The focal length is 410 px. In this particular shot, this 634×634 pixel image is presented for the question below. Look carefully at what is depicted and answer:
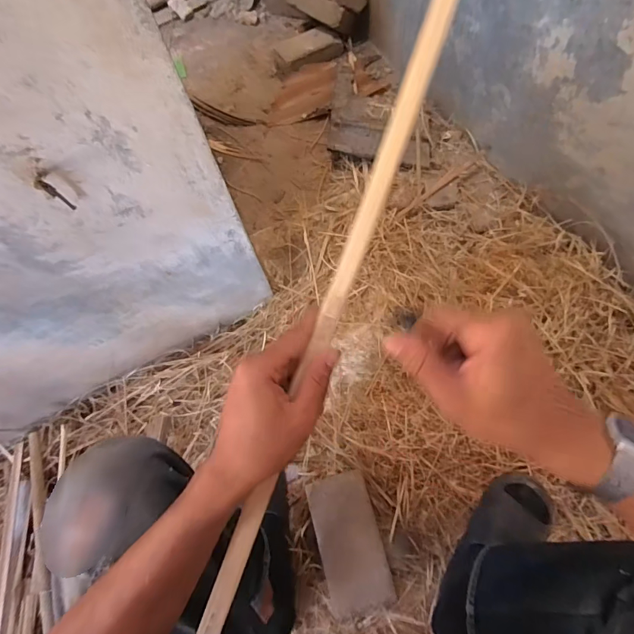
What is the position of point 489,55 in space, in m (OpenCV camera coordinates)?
(0.404, -0.611, 0.933)

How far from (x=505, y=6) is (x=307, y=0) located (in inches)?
27.33

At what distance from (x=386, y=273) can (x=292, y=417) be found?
71.3cm

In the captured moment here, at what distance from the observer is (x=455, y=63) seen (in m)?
1.051

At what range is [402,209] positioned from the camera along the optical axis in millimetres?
1012

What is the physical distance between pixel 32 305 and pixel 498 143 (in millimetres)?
1064

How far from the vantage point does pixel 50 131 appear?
44.0cm

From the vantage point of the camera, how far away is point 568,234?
916 millimetres

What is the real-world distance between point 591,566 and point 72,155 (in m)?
0.714

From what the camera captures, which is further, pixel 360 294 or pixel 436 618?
pixel 360 294

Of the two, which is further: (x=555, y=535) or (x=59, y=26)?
(x=555, y=535)

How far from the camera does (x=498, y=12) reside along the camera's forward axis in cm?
85.3

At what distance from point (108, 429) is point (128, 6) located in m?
0.782

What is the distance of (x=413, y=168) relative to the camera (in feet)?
3.581

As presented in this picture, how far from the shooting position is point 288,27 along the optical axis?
55.09 inches

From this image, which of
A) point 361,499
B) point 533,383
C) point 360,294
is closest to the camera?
point 533,383

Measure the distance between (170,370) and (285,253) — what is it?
0.393m

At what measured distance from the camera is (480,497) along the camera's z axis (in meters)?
0.753

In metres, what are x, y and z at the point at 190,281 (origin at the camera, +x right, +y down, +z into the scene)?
(-0.231, -0.066, 0.759)

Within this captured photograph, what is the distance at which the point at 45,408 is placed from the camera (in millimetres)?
892

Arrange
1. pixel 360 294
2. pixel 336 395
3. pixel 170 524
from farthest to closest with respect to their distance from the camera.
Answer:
1. pixel 360 294
2. pixel 336 395
3. pixel 170 524

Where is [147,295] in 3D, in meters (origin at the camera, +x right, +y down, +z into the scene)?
(-0.299, -0.038, 0.735)
